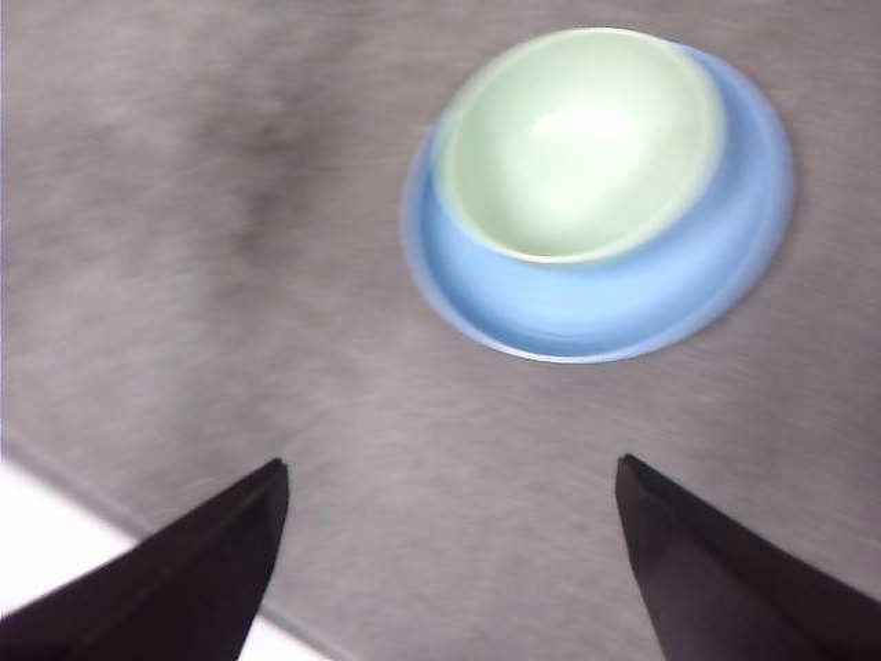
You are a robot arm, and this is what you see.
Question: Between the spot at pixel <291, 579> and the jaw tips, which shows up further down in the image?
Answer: In the image, the spot at pixel <291, 579> appears further down.

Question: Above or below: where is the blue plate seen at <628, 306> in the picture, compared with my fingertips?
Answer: In the picture, the blue plate seen at <628, 306> is above the fingertips.

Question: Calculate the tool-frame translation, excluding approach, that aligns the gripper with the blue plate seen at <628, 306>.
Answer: The gripper should go 9.5 cm to the right and 3.8 cm down.

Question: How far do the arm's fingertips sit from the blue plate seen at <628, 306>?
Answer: I estimate 23.7 cm.

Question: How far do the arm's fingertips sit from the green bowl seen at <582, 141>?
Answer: I estimate 30.0 cm.

